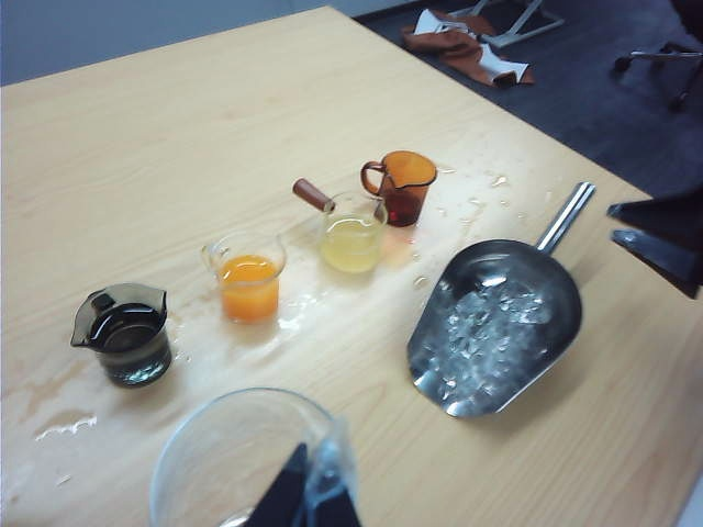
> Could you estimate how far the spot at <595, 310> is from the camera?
~0.501 metres.
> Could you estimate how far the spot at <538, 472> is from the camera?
~0.382 metres.
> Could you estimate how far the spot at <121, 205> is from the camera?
~0.498 metres.
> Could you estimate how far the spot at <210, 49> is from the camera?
~0.719 metres.
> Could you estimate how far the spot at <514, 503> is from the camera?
~0.364 metres.
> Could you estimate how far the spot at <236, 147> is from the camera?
~0.586 metres.
